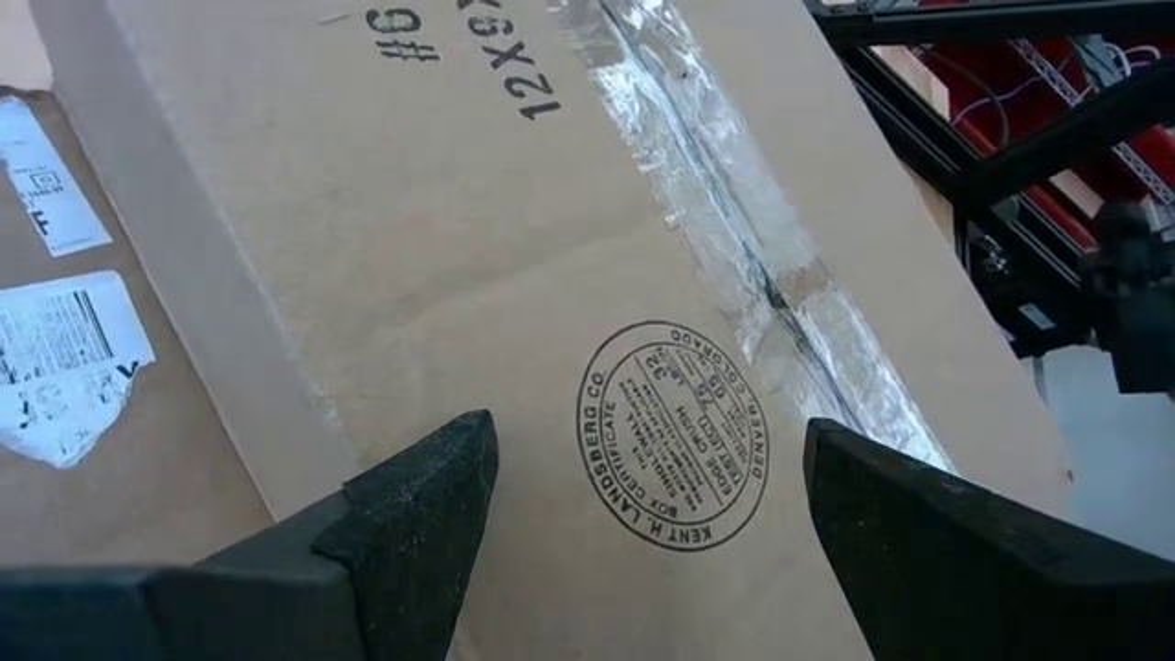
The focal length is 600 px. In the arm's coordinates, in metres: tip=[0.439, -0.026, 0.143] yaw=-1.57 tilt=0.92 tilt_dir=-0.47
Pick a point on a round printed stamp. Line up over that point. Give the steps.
Round printed stamp: pixel (671, 437)
Where the gripper would land: (594, 461)
Offset right in the image ≈ 0.020 m
Offset up in the image ≈ 0.007 m
Image right, in the arm's axes = (cos(yaw), sin(yaw)) = (cos(-1.57), sin(-1.57)) = (0.001, -1.000)
Image up, in the arm's axes = (-sin(yaw), cos(yaw)) = (1.000, 0.001)
Move = offset right × image right + offset up × image up = 0.020 × (0.001, -1.000) + 0.007 × (1.000, 0.001) = (0.007, -0.020) m
New position = tip + move = (0.439, -0.026) + (0.007, -0.020) = (0.446, -0.046) m
Length of the move = √(0.007² + (-0.020)²) = 0.021 m
Lined up already (within 0.02 m)? 0.021 ≥ 0.02, so no
